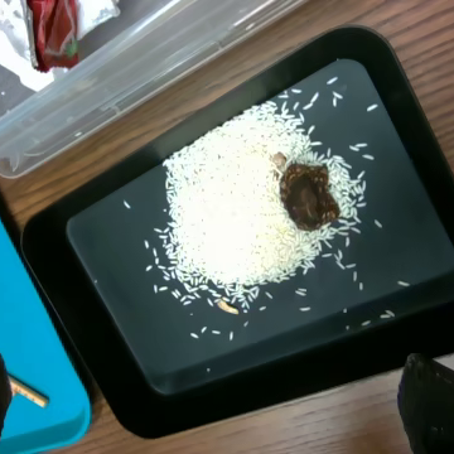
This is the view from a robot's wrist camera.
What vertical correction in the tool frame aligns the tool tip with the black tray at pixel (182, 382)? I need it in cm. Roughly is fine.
down by 18
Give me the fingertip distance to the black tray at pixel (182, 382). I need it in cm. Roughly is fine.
25
